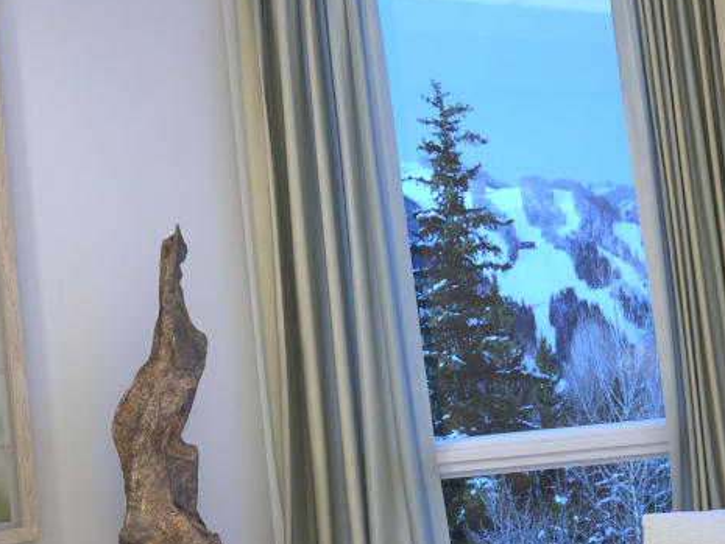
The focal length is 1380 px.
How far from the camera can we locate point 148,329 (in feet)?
10.8

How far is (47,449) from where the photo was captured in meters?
3.14

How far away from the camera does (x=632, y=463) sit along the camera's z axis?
10.6 ft

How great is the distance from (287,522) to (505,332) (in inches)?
27.3

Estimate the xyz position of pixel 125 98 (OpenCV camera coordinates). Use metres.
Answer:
(-0.55, -0.41, 3.31)

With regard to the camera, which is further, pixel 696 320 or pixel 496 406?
pixel 496 406

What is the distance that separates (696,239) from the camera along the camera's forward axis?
3.16 meters

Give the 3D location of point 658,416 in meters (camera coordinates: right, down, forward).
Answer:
(0.71, 0.35, 3.29)

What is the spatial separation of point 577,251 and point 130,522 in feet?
4.00

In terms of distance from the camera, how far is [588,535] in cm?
326

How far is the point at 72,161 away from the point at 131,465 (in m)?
0.72

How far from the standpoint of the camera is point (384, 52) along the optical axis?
11.0 feet

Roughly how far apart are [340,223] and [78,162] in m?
0.62

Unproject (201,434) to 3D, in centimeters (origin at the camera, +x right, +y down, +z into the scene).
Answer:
(-38, 38, 333)

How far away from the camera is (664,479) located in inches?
127

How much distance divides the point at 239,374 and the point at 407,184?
0.62 metres

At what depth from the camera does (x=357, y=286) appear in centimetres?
328

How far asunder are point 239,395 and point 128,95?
761 mm

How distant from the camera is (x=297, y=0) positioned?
3.37 meters
